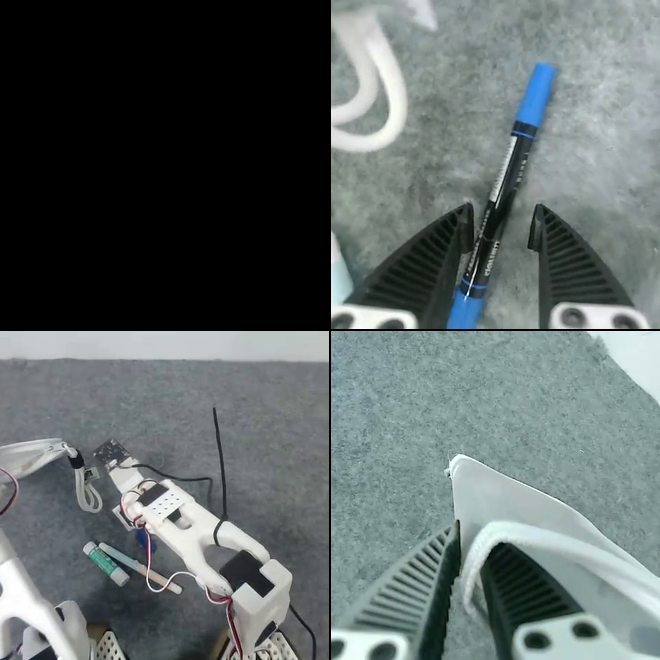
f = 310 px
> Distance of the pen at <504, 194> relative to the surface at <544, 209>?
1.8 centimetres
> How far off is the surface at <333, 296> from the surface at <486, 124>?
9.7 centimetres
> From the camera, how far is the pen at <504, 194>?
12.9 centimetres
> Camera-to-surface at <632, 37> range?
13.4 centimetres
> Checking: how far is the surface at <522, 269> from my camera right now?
13.7 centimetres
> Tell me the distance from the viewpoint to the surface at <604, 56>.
13.4 centimetres
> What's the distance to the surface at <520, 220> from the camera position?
13.6 centimetres
